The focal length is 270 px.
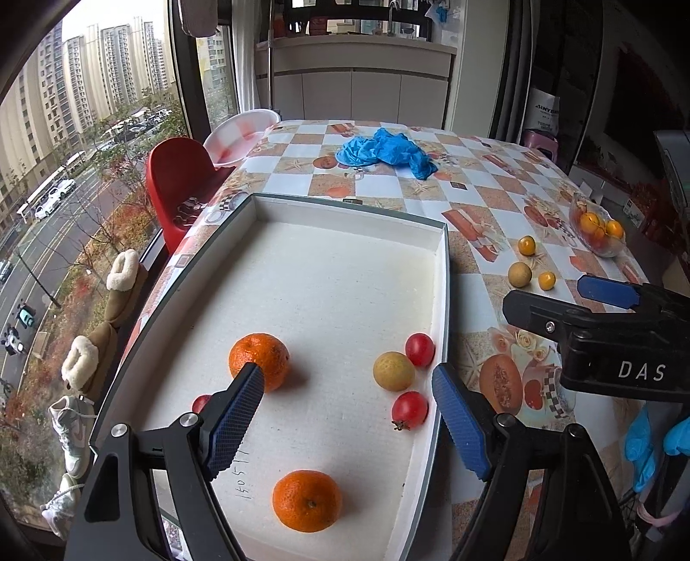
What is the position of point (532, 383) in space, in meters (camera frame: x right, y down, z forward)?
(0.153, 0.073, 0.173)

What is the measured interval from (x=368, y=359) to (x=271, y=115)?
4.059 feet

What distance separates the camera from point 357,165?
0.383m

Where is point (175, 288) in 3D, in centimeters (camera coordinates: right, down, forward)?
(-14.0, -0.5, 18.4)

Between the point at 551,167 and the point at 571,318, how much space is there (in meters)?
0.677

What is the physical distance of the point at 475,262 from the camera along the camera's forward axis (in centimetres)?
25.4

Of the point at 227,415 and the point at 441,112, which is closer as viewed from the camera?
the point at 227,415

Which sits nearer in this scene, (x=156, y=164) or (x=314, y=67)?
(x=156, y=164)

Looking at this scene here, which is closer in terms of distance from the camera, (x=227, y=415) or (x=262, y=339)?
(x=227, y=415)

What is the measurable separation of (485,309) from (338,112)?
5.222 feet

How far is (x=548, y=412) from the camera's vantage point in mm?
155

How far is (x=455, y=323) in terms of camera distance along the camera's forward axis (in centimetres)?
21.0

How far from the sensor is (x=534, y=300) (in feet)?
0.349

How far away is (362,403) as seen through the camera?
0.542ft

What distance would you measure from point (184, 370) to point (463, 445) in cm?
19.1

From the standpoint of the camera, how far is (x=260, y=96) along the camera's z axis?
121.3 cm

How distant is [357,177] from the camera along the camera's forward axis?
360 millimetres

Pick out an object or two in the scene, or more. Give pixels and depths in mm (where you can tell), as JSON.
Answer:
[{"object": "white basin", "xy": [242, 138], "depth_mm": 1109}, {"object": "white tray", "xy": [440, 276]}, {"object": "red chair", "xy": [173, 181], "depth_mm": 683}, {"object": "tan round fruit", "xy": [393, 371], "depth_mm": 158}]
